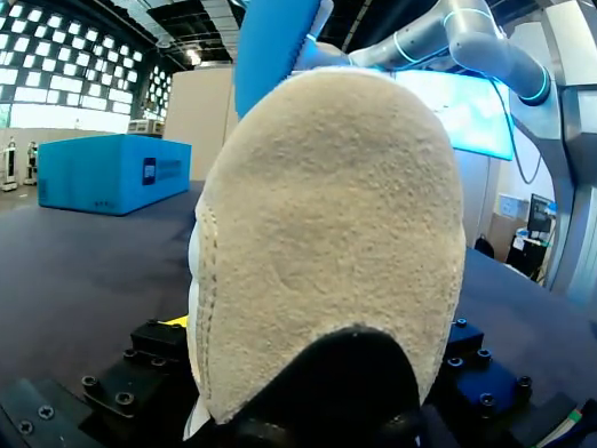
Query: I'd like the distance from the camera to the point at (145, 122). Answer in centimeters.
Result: The point at (145, 122) appears at a camera distance of 326.2 cm.
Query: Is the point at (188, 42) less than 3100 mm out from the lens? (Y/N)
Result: N
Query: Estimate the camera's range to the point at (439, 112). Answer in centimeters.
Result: The point at (439, 112) is at a depth of 152.4 cm.
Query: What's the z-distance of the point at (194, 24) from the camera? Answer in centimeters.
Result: The z-distance from the camera to the point at (194, 24) is 353.6 cm.
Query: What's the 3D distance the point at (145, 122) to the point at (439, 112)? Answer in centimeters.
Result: From the point at (145, 122) to the point at (439, 112) it is 419.6 cm.
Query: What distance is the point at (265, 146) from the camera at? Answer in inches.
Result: The depth of the point at (265, 146) is 2.0 in.
